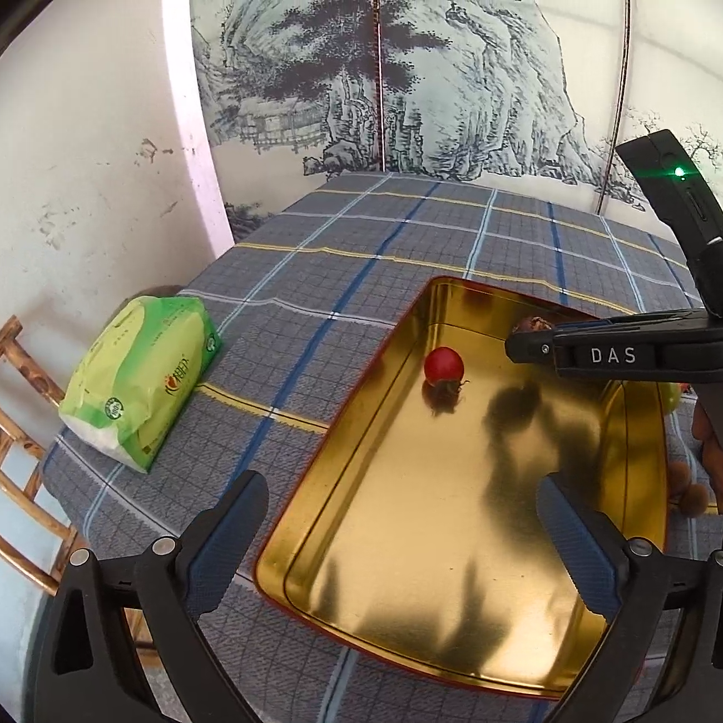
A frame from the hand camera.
[request] Measured against the small red tomato near (444, 367), does the soft green plastic packet near (132, 382) sit left or right in the frame?
[reply] Left
[request] Is the 60 mm opening of the gripper too small for the small red tomato near (444, 367)? True or false?
[reply] False
